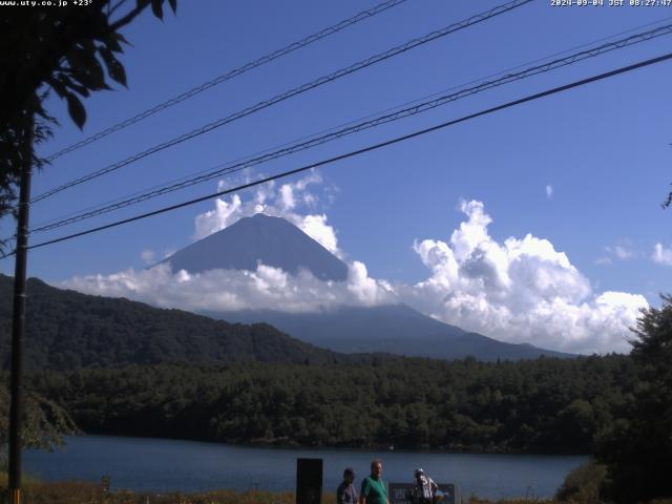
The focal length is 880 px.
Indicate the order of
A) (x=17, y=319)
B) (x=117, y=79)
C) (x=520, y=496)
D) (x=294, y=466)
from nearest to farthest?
(x=117, y=79) → (x=17, y=319) → (x=520, y=496) → (x=294, y=466)

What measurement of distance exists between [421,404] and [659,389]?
48.2 metres

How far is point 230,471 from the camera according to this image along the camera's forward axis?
4150cm

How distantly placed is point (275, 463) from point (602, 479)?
22.3 meters

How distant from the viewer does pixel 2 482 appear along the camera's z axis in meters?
22.1

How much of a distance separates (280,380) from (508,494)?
47.7m

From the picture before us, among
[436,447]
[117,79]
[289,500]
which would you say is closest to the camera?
[117,79]

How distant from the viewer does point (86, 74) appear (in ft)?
11.2

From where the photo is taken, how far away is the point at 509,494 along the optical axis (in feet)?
109

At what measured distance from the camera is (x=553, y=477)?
44.9 metres

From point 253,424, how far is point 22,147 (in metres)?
71.4

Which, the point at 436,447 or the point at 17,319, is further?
the point at 436,447

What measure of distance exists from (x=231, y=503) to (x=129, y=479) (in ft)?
55.7

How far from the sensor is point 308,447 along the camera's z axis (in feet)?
226

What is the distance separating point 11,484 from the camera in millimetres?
13539

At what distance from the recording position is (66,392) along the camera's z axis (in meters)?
68.0

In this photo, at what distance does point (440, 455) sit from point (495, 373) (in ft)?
57.1

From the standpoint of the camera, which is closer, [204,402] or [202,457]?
[202,457]

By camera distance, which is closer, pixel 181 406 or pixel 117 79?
pixel 117 79

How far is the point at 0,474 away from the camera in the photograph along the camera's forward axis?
2334 centimetres

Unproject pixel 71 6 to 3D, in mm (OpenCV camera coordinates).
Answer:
(-975, -905, 3244)

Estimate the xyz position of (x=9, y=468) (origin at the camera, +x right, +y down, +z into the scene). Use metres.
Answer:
(-5.11, 3.40, 13.78)

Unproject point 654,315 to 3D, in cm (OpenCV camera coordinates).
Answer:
(1032, 206, 2844)
